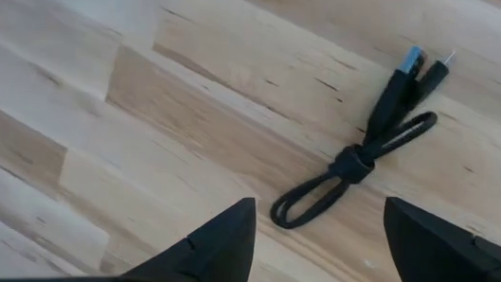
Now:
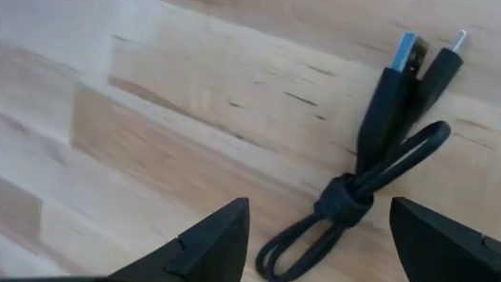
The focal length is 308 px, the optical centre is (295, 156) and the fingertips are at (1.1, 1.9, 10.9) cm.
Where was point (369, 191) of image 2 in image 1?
[371, 158]
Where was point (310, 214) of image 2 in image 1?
[320, 174]
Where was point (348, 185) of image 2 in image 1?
[358, 151]
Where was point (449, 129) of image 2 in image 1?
[436, 119]
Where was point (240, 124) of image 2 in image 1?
[272, 98]
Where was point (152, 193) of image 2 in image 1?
[181, 148]
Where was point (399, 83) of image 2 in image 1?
[404, 83]
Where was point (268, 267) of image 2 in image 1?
[280, 216]
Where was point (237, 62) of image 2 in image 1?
[275, 48]
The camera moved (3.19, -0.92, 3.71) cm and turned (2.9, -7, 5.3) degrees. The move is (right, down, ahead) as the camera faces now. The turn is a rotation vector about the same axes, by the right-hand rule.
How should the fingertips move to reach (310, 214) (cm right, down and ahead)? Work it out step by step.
In image 1: (320, 174)
Lens distortion: small
Without the rotation = (320, 174) rotated by (-2.9, 7, -5.3) degrees = (361, 186)
Disparity in x = 361 - 310 = 51 px
Pixels from centre = 361 - 295 = 66 px
Depth = (focal length × move right - pixels from centre × move ahead) / disparity = (308 × 3.19 - 66 × 3.71) / 51 = (982.52 - 244.86) / 51 = 737.66 / 51 = 14.5 cm
Right of the camera = (x - centre x) × depth / focal length = (310 - 295) × 14.5 / 308 = 0.7 cm
Down from the camera = (y - centre y) × depth / focal length = (214 - 156) × 14.5 / 308 = 2.7 cm
From the fingertips = (right, down, depth) - fingertips = (0.7, 2.7, 14.5) - (1.1, 1.9, 10.9) = (-0.4, 0.8, 3.6) cm
Would the fingertips close on that exact spot? no
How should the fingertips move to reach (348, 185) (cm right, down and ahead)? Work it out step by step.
In image 1: (358, 151)
Lens distortion: small
Without the rotation = (358, 151) rotated by (-2.9, 7, -5.3) degrees = (398, 159)
Disparity in x = 398 - 348 = 50 px
Pixels from centre = 398 - 295 = 103 px
Depth = (focal length × move right - pixels from centre × move ahead) / disparity = (308 × 3.19 - 103 × 3.71) / 50 = (982.52 - 382.13) / 50 = 600.39 / 50 = 12.0 cm
Right of the camera = (x - centre x) × depth / focal length = (348 - 295) × 12.0 / 308 = 2.1 cm
Down from the camera = (y - centre y) × depth / focal length = (185 - 156) × 12.0 / 308 = 1.1 cm
From the fingertips = (right, down, depth) - fingertips = (2.1, 1.1, 12.0) - (1.1, 1.9, 10.9) = (1.0, -0.8, 1.1) cm
Would the fingertips close on that exact spot? maybe
